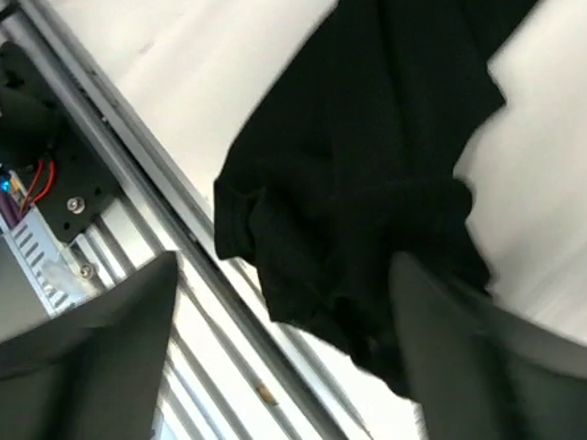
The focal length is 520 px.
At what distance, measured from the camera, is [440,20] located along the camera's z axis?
315 millimetres

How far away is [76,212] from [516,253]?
1.080 feet

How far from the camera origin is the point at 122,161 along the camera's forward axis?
0.421 m

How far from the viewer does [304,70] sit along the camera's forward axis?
35.7 cm

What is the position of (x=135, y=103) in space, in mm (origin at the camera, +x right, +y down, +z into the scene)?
(-130, -96, 422)

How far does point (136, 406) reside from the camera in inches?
4.35

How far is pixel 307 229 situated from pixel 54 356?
258mm

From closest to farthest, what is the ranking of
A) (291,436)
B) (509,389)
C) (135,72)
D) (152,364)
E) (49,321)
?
(509,389) → (49,321) → (152,364) → (291,436) → (135,72)

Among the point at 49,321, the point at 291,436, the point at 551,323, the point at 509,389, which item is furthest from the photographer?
the point at 291,436

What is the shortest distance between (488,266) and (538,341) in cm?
23.9

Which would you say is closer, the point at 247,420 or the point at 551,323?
the point at 551,323

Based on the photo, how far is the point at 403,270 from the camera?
0.144 meters

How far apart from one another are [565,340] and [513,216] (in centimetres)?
24.6

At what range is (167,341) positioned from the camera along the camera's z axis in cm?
13.9

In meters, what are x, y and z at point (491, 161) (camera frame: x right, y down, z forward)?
(0.123, -0.036, 0.321)

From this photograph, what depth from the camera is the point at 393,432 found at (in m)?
0.328

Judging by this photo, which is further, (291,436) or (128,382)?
(291,436)

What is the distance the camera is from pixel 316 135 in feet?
1.127

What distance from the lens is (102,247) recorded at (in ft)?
1.370

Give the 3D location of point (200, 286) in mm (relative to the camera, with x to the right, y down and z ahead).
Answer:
(-69, 48, 384)

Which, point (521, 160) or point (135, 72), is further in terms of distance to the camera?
point (135, 72)

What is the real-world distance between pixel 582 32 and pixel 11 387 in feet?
1.150

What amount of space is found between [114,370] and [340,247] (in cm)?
23.5
